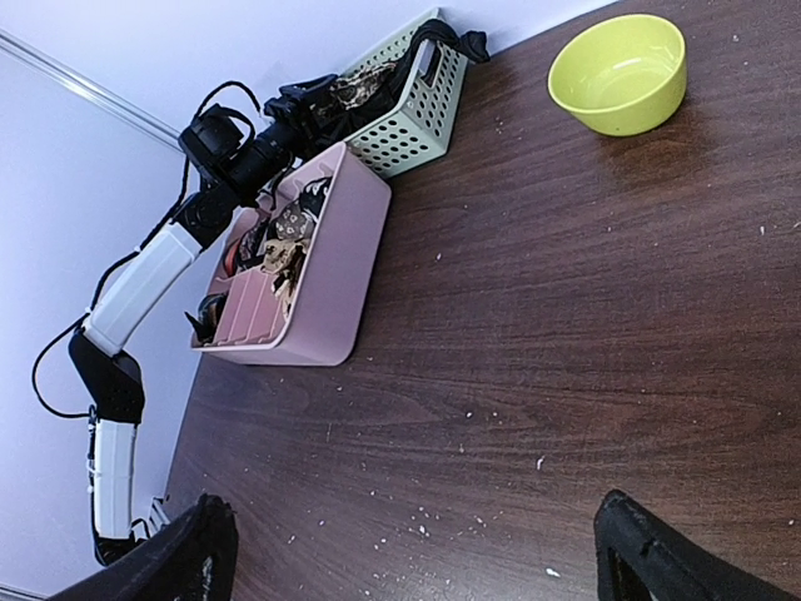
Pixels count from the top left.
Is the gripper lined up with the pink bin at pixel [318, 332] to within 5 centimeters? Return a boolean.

false

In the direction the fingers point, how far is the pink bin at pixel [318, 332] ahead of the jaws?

The pink bin at pixel [318, 332]: 27.1 centimeters.

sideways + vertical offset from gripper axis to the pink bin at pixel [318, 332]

Move the gripper 8.2 centimeters left and 9.3 centimeters down.

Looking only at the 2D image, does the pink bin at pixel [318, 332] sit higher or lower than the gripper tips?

In the 2D image, the pink bin at pixel [318, 332] appears higher than the gripper tips.

